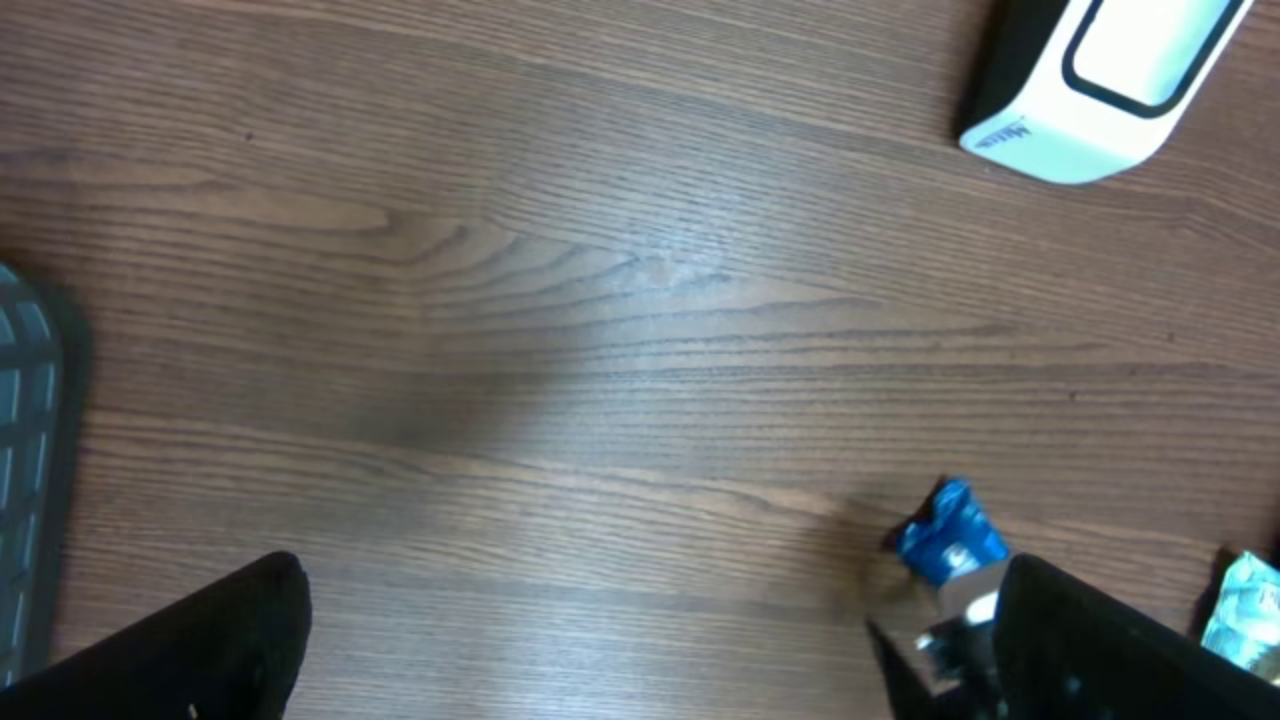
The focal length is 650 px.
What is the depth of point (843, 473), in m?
0.397
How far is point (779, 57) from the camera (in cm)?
36.0
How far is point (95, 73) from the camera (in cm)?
30.6
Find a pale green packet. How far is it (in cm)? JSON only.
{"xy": [1243, 633], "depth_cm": 44.3}
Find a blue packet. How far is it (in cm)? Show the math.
Location: (949, 543)
Endpoints: (904, 563), (983, 513)
Size in pixels = √((983 − 904)² + (563 − 513)²) = 93 px
Physical size ≈ 5.8 cm
Depth = focal length × physical size / size in pixels = 650 × 5.8 / 93 = 40.5 cm
